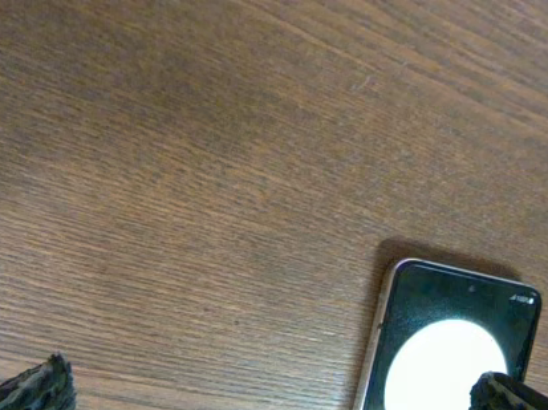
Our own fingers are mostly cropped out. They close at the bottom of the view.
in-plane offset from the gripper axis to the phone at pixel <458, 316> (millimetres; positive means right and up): 74, -34
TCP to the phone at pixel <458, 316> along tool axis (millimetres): 75
